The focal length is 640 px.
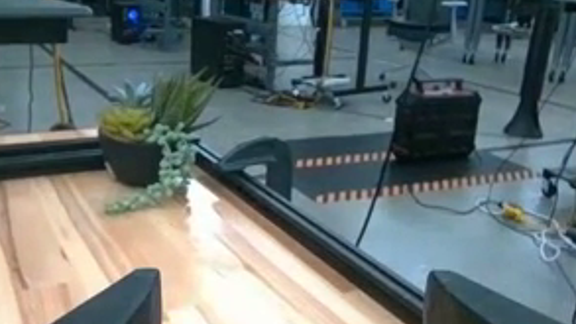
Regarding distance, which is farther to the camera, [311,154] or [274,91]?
[274,91]

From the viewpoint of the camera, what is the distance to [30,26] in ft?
3.624

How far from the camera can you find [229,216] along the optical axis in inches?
25.24

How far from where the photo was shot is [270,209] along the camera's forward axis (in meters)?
0.644

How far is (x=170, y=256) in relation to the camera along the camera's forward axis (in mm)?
546

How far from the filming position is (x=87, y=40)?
205.44 inches

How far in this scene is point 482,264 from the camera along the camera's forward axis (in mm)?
2389

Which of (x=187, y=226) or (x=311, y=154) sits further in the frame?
(x=311, y=154)

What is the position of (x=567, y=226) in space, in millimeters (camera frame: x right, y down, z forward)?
(1149, 271, 2691)

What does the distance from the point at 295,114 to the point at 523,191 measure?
5.435 ft

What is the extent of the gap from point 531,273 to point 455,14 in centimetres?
294.4

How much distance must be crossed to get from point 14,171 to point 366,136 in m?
3.346

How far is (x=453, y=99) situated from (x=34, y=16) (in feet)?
8.593

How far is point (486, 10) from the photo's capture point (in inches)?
188.08

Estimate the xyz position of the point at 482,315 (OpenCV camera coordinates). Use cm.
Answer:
(2.6, 2.1, 8.7)

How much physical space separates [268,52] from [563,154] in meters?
2.202

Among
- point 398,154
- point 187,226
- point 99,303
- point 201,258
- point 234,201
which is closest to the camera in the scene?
point 99,303

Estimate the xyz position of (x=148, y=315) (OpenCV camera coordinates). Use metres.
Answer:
(-0.020, 0.022, 0.089)

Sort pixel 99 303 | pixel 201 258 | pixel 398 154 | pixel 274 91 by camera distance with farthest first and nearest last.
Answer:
1. pixel 274 91
2. pixel 398 154
3. pixel 201 258
4. pixel 99 303

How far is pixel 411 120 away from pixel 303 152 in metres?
0.613

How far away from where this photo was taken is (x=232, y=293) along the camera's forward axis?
1.631 feet

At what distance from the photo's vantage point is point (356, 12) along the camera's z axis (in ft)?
16.419

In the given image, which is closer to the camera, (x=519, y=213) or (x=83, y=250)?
(x=83, y=250)
